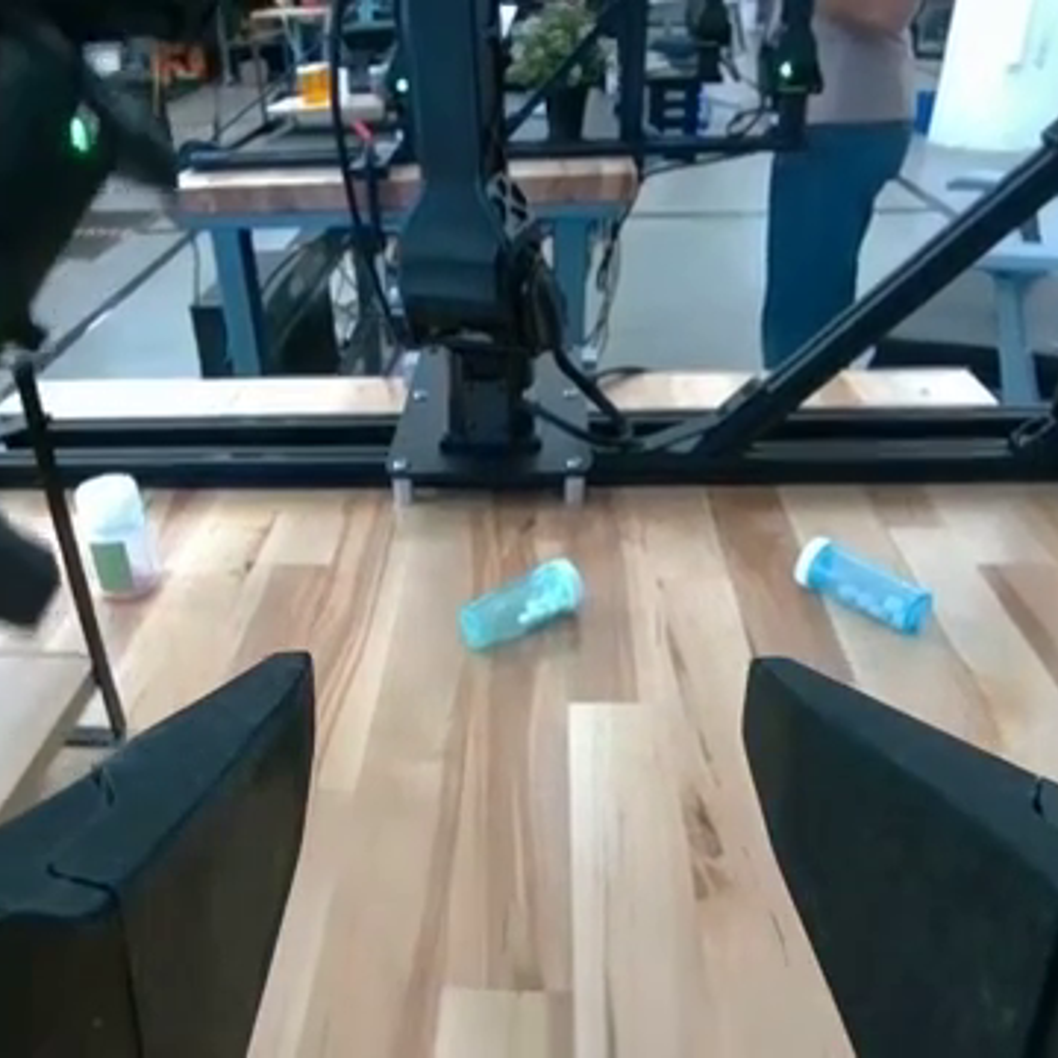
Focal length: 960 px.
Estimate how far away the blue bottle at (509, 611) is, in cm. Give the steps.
Actual size ~ 6.6 cm
Edges: (462, 635), (580, 576)
Apparent size = sqrt((580 - 462)**2 + (635 - 576)**2) = 132 px
Depth = focal length * actual size / apparent size = 960 * 6.6 / 132 = 48.0 cm
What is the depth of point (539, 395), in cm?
61.6
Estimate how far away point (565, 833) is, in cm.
36.9
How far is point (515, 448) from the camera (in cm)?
59.8
